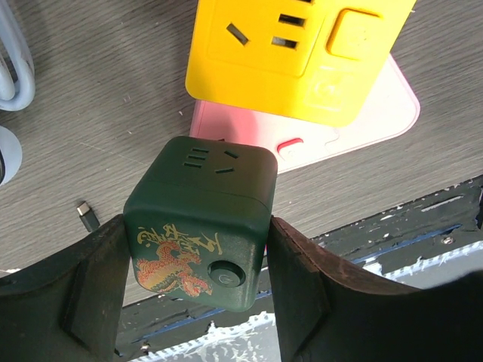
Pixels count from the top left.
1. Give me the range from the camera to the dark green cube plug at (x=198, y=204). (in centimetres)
12.0 cm
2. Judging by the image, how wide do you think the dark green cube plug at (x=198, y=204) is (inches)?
2.1 in
